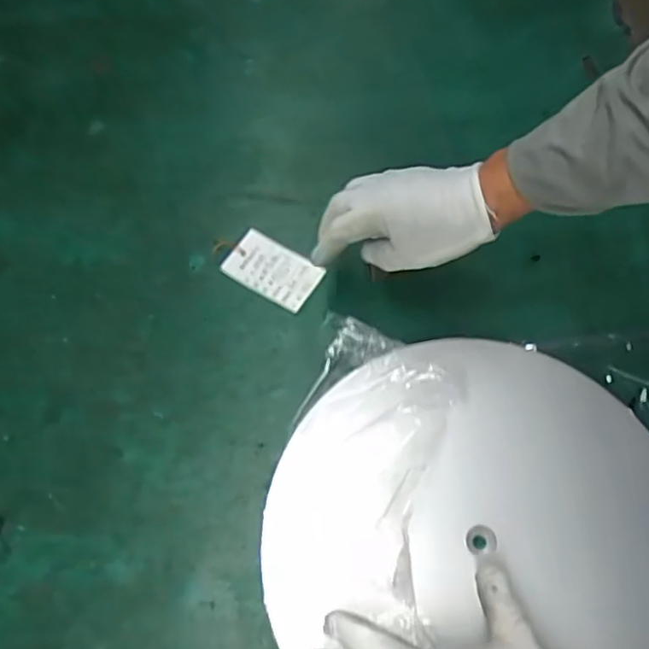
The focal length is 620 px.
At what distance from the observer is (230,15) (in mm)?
699

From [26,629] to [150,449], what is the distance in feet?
0.50

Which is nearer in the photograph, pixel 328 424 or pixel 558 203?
pixel 558 203

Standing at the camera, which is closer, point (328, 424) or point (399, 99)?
point (328, 424)

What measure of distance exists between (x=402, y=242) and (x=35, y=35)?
506 millimetres

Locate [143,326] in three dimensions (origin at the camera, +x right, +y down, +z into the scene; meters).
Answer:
(-0.164, 0.002, 0.559)

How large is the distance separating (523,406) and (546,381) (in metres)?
0.03

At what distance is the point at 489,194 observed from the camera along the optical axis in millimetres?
441

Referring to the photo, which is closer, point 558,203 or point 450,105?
point 558,203

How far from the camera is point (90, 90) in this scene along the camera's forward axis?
2.144 ft

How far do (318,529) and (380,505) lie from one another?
0.05 m

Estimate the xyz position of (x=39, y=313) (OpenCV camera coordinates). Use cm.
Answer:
(-25.7, -1.0, 55.6)

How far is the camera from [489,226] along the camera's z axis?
1.489ft

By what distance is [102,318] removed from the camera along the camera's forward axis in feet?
1.83

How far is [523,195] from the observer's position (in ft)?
1.42

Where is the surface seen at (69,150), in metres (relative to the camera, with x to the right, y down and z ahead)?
(-0.260, -0.177, 0.627)

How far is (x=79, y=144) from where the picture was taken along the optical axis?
2.073 feet

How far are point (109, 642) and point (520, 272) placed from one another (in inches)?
18.26

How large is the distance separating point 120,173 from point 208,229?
0.355 feet

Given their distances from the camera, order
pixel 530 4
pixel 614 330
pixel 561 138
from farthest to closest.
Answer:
pixel 530 4
pixel 614 330
pixel 561 138

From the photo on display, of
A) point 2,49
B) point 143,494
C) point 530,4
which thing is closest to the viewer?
point 143,494

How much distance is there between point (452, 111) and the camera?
2.212 ft

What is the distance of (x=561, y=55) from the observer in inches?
27.62
